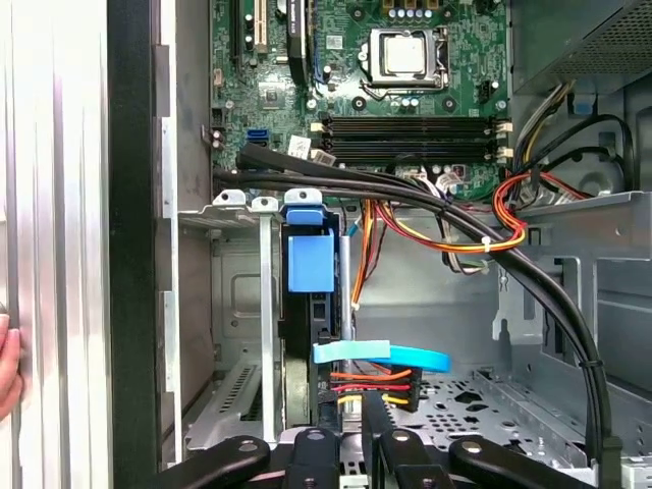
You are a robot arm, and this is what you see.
> The point at (514,433) closer than 6 inches to the lens? True or false?
False
> Could you estimate how far the point at (229,88) is from the camera (inches)?
12.8 inches
> The point at (45,51) and the point at (621,471): distance (inches)?
19.1 inches
